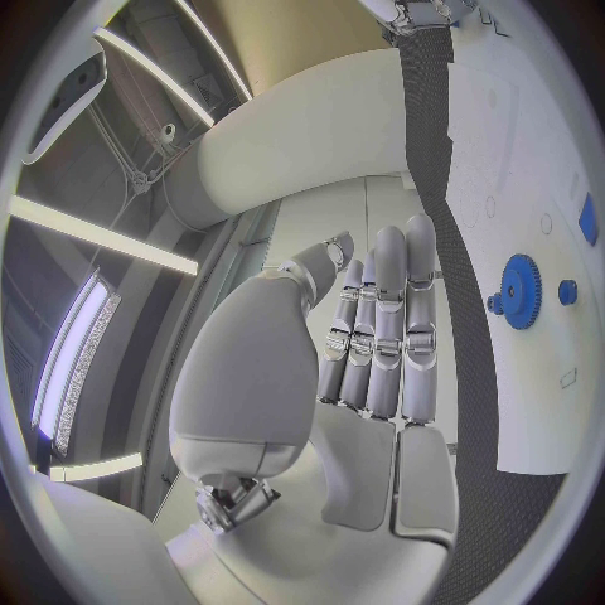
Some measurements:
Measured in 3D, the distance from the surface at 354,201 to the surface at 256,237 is 1.32 metres.
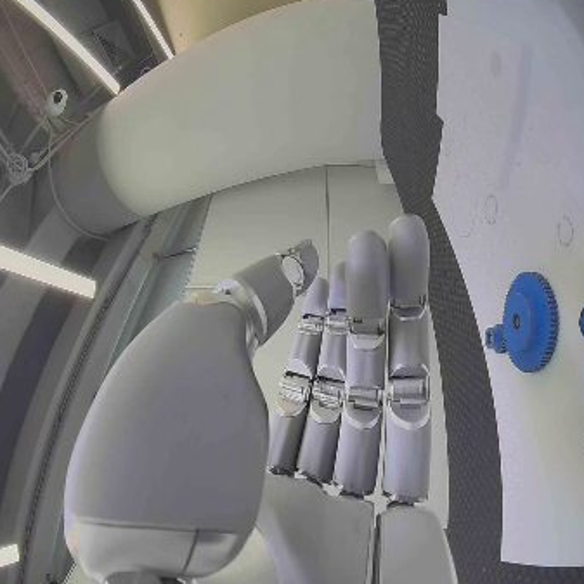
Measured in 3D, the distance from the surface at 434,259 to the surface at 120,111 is 1.55 metres.
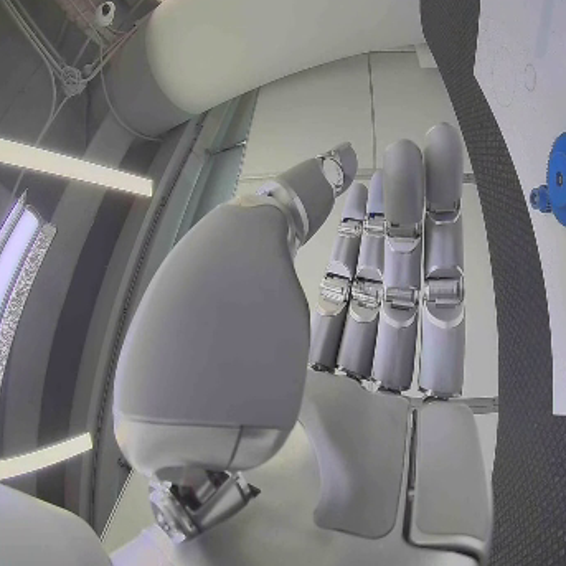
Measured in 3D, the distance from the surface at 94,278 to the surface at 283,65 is 1.98 metres.
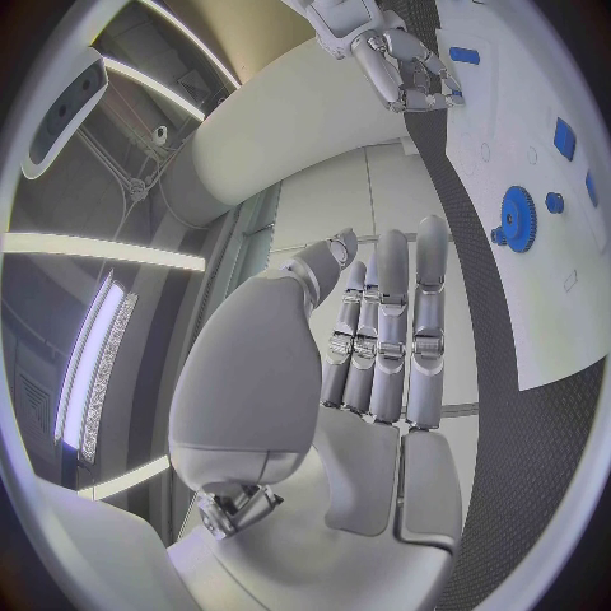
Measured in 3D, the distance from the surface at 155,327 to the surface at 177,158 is 1.41 metres.
